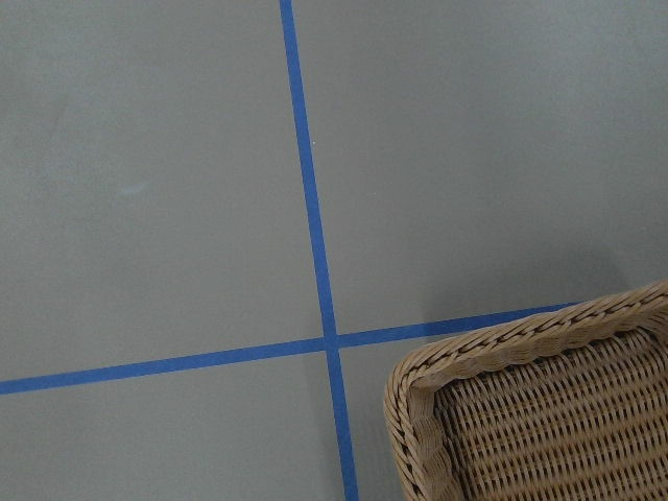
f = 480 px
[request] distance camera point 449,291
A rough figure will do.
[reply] 38 centimeters.
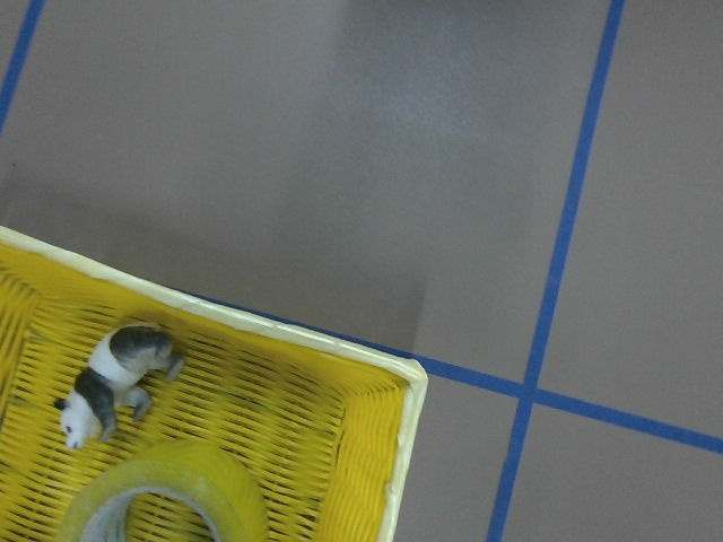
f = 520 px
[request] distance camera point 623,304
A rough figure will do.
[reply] 37 centimeters.
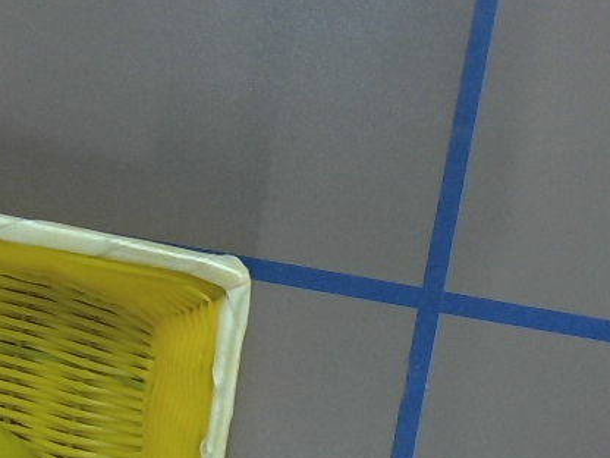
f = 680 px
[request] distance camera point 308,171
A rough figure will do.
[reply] 32 centimeters.
